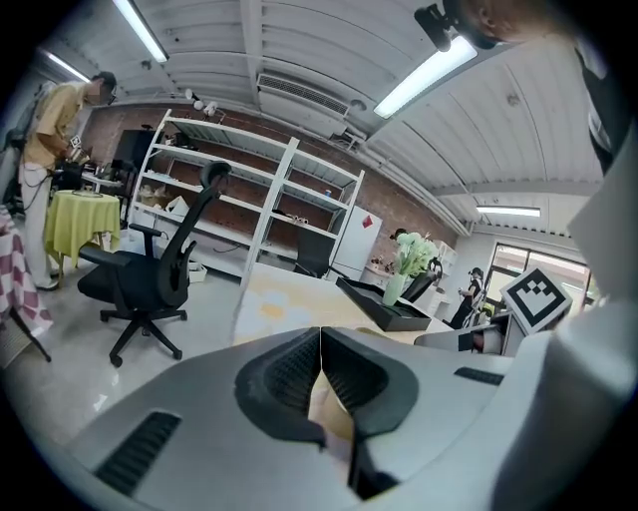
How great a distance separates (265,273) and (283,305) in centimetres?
16.6

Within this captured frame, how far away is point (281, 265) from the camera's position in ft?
7.946

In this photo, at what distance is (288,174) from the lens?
7.122ft

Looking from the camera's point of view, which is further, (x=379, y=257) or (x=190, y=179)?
(x=379, y=257)

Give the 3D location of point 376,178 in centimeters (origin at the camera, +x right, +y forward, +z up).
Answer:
(110.4, 257.7, 148.4)

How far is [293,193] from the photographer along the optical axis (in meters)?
2.133

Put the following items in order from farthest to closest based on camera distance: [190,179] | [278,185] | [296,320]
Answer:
[190,179] → [278,185] → [296,320]

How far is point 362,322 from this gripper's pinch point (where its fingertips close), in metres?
0.278

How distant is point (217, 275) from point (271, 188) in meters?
1.383

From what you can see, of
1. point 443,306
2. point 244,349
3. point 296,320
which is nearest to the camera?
point 244,349

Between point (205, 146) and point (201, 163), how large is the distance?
40.0cm

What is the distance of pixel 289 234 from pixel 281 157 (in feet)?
3.829

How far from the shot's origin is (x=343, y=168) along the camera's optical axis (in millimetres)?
2409

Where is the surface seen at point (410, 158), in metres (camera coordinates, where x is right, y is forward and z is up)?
(1.686, 2.229, 1.798)

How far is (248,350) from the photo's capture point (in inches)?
3.11

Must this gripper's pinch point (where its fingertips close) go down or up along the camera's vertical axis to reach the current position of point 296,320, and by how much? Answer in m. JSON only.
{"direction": "down", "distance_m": 0.066}

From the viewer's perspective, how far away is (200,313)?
109.8 cm

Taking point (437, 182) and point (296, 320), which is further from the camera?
point (437, 182)

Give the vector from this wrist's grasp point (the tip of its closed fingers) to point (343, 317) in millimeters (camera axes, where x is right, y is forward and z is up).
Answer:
(52, 232, -94)

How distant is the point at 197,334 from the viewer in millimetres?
885

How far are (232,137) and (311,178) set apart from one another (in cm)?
132.4

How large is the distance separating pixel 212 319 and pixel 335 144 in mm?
2903

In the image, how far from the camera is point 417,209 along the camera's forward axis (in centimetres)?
294.1

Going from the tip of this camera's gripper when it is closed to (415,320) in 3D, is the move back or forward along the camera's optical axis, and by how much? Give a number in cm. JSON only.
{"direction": "forward", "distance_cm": 25.2}

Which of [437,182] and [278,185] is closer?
[278,185]

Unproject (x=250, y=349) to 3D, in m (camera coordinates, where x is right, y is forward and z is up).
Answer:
(-0.041, 0.080, -0.058)

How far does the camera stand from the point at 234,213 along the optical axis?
2138 millimetres
